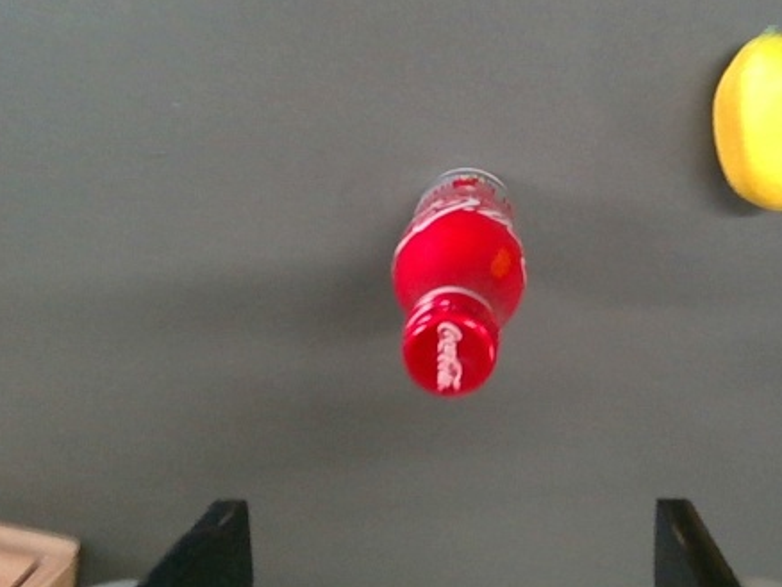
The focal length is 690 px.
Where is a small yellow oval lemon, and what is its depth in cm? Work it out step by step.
Position in the image: (775, 100)
Edges: (775, 33), (775, 209)
Size in pixels = 209 − 33 = 176 px
Real size ≈ 8.3 cm
Distance = focal length × real size / size in pixels = 690 × 8.3 / 176 = 32.5 cm
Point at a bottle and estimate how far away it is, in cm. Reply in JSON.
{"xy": [457, 257], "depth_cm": 21.8}
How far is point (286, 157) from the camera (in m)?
0.355
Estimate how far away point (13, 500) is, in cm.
40.7
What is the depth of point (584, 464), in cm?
41.2
